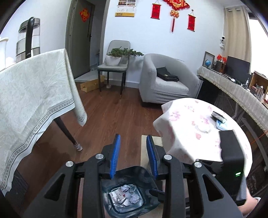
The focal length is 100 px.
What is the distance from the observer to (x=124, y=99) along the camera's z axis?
144.9 centimetres

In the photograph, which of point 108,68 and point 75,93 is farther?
point 108,68

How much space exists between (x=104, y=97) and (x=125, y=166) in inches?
40.45

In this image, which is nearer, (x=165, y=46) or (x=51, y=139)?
(x=51, y=139)

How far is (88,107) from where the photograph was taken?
1.19 meters

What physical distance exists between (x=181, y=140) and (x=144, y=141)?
65.5cm

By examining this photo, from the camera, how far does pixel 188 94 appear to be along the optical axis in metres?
1.18

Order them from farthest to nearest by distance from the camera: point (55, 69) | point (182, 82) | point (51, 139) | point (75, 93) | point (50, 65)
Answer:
1. point (182, 82)
2. point (51, 139)
3. point (75, 93)
4. point (55, 69)
5. point (50, 65)

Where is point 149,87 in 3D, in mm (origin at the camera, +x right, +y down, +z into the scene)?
(186, -255, 1117)

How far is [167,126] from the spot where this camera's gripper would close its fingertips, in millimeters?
228

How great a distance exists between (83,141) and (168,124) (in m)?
0.75

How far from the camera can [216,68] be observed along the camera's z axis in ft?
4.18

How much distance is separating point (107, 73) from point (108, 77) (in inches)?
2.64

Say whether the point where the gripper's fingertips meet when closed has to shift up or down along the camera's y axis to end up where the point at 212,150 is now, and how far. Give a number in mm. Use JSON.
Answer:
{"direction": "down", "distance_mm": 81}

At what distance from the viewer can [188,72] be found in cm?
118.6

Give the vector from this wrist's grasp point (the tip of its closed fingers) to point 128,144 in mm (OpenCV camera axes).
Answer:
(-39, 244, 709)

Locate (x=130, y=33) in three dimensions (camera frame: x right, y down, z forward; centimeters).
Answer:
(-3.4, -122.8, 129.9)

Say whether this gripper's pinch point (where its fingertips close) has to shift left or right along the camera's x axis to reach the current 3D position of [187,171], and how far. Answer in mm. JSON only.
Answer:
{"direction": "right", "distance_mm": 44}

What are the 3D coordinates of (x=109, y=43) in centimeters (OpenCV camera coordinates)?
(-39.7, -112.6, 141.1)

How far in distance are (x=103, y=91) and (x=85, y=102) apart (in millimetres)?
395

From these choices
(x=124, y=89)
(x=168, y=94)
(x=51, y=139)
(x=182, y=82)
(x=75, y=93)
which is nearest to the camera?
(x=75, y=93)

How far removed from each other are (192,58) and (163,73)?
74.2cm

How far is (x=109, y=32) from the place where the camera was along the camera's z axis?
1298mm

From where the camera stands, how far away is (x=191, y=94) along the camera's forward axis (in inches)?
46.60

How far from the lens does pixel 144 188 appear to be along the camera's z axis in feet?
1.61

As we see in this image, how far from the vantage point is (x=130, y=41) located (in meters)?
1.38
